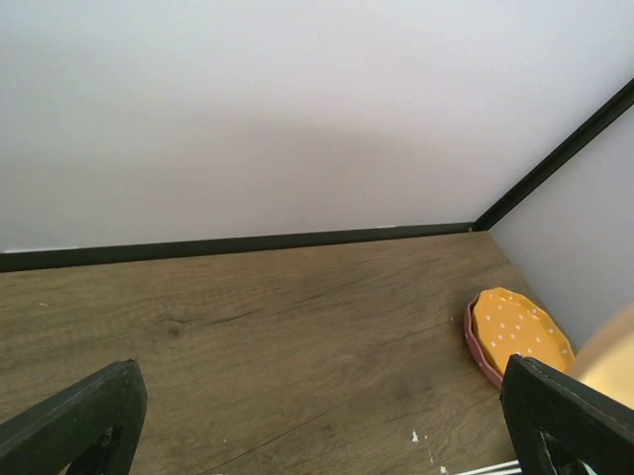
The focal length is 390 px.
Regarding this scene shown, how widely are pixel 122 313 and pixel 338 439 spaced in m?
0.26

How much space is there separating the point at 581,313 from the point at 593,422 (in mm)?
890

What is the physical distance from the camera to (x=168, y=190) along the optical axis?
431mm

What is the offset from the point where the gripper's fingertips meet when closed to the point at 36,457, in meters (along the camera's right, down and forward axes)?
(-0.046, 0.000, -0.034)

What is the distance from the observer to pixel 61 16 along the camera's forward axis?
0.26 metres

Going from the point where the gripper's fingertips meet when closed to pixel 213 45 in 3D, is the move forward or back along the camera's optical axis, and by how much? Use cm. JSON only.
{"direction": "forward", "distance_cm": 22.6}

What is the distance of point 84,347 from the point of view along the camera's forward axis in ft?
1.16

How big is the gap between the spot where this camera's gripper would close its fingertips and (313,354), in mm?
382

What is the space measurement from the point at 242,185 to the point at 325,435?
30.0 cm

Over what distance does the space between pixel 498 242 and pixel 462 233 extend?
15.7 centimetres

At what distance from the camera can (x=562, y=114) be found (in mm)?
695

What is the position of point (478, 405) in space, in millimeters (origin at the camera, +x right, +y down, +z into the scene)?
(220, 229, 536)

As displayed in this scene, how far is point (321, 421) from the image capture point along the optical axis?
1.361 ft

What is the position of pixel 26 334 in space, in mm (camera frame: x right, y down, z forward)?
(-259, 83, 337)

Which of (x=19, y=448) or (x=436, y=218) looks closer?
(x=19, y=448)

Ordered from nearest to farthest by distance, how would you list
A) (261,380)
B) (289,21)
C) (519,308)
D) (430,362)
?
(289,21)
(261,380)
(430,362)
(519,308)

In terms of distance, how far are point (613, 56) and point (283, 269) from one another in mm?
623

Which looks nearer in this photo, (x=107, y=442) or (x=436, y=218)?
(x=107, y=442)

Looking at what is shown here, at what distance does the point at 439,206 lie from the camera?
0.78 m

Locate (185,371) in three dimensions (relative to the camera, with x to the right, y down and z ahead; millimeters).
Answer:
(-134, 129, 381)

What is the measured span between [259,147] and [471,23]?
0.895ft

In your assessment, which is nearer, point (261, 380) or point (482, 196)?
point (261, 380)

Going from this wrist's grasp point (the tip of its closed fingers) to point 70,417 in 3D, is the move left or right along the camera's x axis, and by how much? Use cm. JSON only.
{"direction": "left", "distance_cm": 4.5}

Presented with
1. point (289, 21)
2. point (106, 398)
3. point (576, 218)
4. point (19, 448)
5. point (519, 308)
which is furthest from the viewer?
point (576, 218)

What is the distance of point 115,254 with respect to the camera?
0.45 meters

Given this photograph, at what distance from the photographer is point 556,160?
0.80 m

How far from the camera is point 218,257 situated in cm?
49.0
